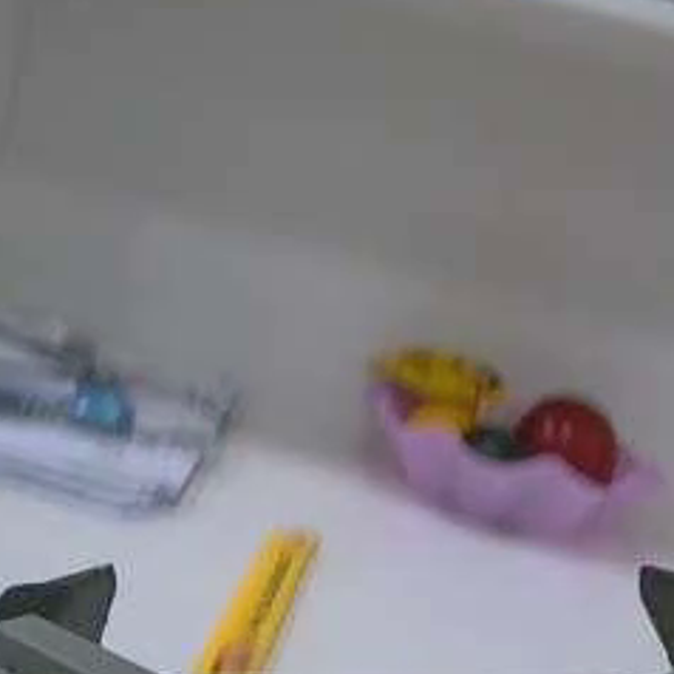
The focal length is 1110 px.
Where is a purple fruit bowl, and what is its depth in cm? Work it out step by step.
Pixel: (530, 497)
Endpoints: (390, 443), (625, 507)
Span in the image = √((625 − 390)² + (507 − 443)²) = 244 px
True span ≈ 16.1 cm
Distance from the camera = focal length × true span / span in the image = 1110 × 16.1 / 244 = 73.2 cm
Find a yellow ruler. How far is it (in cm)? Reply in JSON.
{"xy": [236, 658], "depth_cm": 44.6}
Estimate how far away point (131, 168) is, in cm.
89.1
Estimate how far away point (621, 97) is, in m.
0.869
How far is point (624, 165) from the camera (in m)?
0.879
